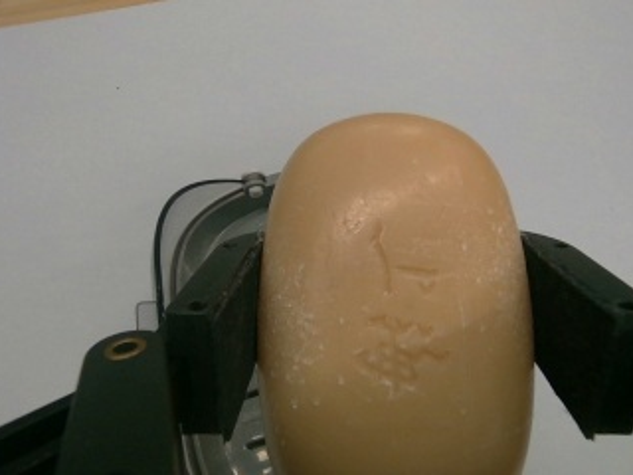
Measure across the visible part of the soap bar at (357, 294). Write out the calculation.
Actual size ≈ 5.2 cm
Endpoints: (262, 294), (527, 294)
Size in pixels = 527 - 262 = 265 px
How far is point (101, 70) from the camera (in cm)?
26.8
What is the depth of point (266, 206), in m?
0.184
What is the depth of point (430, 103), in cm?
27.3
